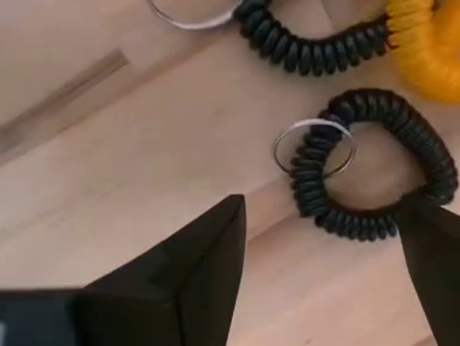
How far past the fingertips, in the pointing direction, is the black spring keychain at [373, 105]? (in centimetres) 1.2
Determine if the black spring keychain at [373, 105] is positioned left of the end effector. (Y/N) N
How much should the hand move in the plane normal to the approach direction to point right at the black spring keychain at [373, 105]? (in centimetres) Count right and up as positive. [1.4, 2.8]
